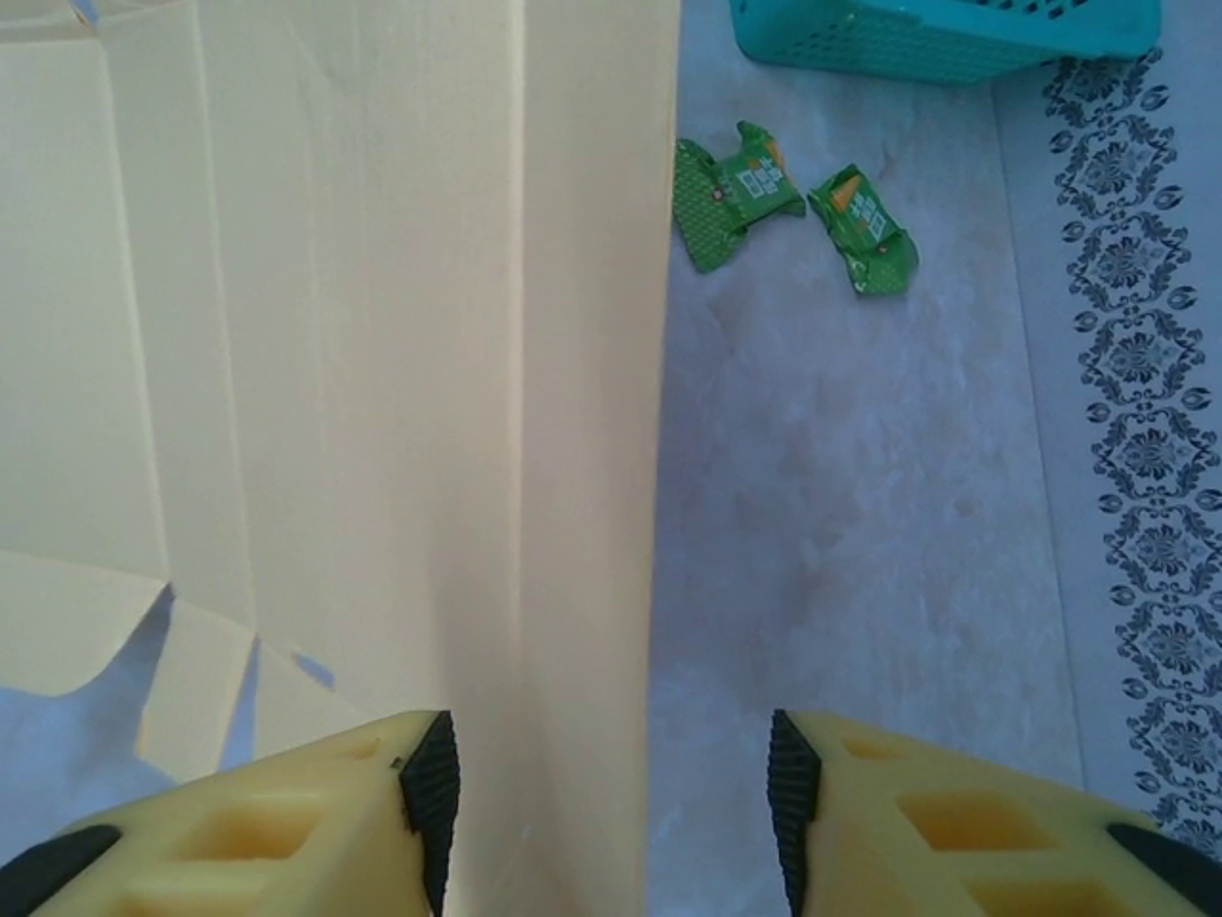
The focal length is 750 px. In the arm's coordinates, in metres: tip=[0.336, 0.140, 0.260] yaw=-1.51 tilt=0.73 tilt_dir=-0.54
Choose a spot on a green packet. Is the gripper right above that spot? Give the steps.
Green packet: pixel (881, 256)
Spot straight below the gripper: (345, 620)
Offset right in the image ≈ 0.286 m
Offset up in the image ≈ 0.201 m
Image right, in the arm's axes = (cos(yaw), sin(yaw)) = (cos(-1.51), sin(-1.51)) = (0.061, -0.998)
Image up, in the arm's axes = (-sin(yaw), cos(yaw)) = (0.998, 0.061)
Move = offset right · image right + offset up · image up = 0.286 · (0.061, -0.998) + 0.201 · (0.998, 0.061) = (0.218, -0.273) m
Target = tip + move = (0.336, 0.140) + (0.218, -0.273) = (0.554, -0.133) m
Distance to move = √(0.218² + (-0.273)²) = 0.349 m
Lined up (within 0.02 m)? 0.349 ≥ 0.02, so no
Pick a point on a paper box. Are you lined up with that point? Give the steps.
Paper box: pixel (333, 249)
Spot straight below the gripper: (345, 620)
Offset right in the image ≈ -0.030 m
Offset up in the image ≈ 0.082 m
Image right, in the arm's axes = (cos(yaw), sin(yaw)) = (cos(-1.51), sin(-1.51)) = (0.061, -0.998)
Image up, in the arm's axes = (-sin(yaw), cos(yaw)) = (0.998, 0.061)
Move = offset right · image right + offset up · image up = -0.030 · (0.061, -0.998) + 0.082 · (0.998, 0.061) = (0.080, 0.035) m
Target = tip + move = (0.336, 0.140) + (0.080, 0.035) = (0.416, 0.175) m
Distance to move = √(0.080² + 0.035²) = 0.087 m
Lined up (within 0.02 m)? 0.087 ≥ 0.02, so no
